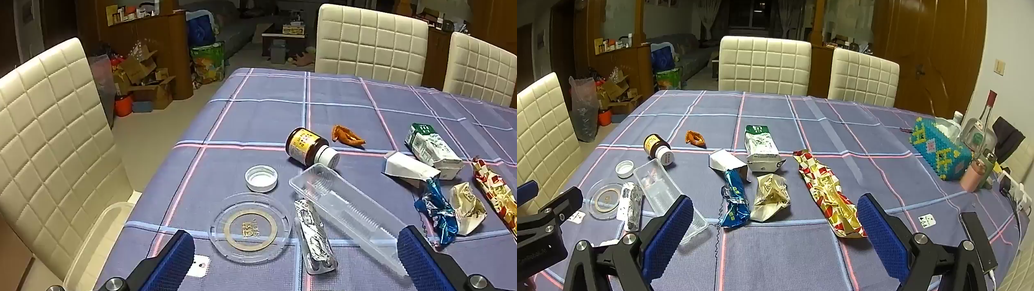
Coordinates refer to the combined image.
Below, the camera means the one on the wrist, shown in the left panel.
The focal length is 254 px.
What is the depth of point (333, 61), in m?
0.800
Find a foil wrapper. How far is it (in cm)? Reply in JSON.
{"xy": [314, 237], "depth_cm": 22.8}
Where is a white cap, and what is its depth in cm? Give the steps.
Location: (260, 178)
Edges: (244, 178), (278, 178)
Span in pixels = 278 − 244 = 34 px
Physical span ≈ 4.3 cm
Distance = focal length × physical span / span in pixels = 254 × 4.3 / 34 = 32.1 cm
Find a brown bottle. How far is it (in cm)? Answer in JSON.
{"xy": [310, 148], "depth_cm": 32.9}
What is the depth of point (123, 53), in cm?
192.8
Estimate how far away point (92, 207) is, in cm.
50.4
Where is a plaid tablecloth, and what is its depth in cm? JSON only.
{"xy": [254, 109], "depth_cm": 49.1}
